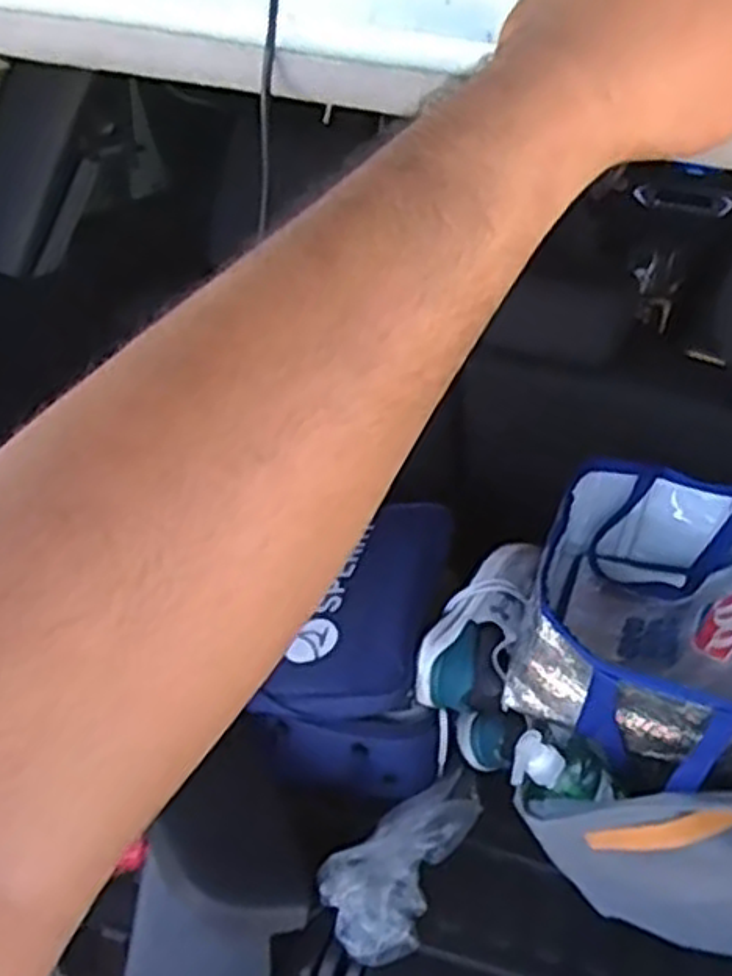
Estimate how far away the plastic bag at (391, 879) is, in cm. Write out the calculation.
Edges: (334, 924), (481, 812)
Real size ≈ 18.9 cm
Size in pixels = √((481 − 334)² + (924 − 812)²) = 185 px
Focal length ≈ 960 px
Distance from the camera = focal length × real size / size in pixels = 960 × 18.9 / 185 = 98.1 cm
